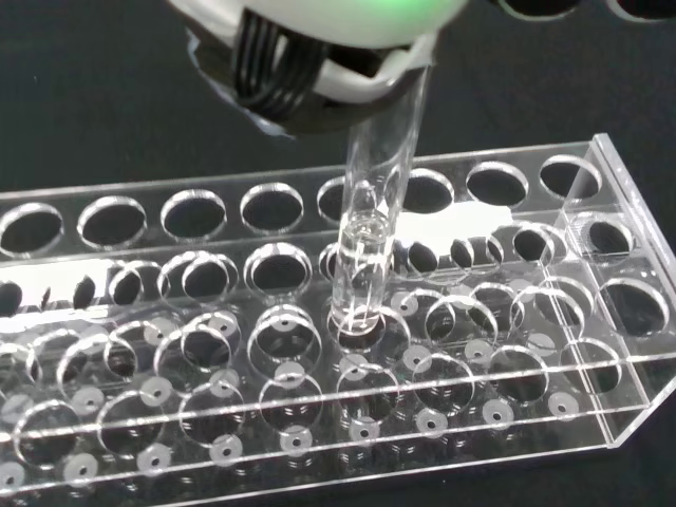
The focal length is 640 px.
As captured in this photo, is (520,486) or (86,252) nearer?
(86,252)

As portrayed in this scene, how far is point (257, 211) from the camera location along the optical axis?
28.3 cm

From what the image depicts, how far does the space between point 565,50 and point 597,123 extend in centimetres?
5.9

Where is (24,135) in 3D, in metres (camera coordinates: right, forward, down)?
(-0.153, 0.314, -0.058)

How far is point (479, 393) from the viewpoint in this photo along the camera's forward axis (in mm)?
204

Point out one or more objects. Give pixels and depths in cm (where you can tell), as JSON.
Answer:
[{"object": "test tube", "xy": [372, 227], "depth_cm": 15.1}, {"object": "clear rack", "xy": [592, 349]}]

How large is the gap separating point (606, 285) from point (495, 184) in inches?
3.80

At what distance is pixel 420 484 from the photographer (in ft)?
0.716

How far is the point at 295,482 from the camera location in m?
0.216

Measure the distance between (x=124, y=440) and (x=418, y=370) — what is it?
9.7 centimetres

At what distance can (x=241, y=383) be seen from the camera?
0.177 m

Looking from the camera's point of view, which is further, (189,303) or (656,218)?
(656,218)

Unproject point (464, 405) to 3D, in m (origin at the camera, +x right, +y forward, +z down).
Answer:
(0.038, 0.202, 0.047)

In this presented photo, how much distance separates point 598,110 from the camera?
1.091ft

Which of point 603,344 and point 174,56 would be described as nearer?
point 603,344

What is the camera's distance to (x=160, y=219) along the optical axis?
0.196 metres

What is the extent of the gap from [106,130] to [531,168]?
8.24 inches

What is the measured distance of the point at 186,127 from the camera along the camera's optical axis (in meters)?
0.319
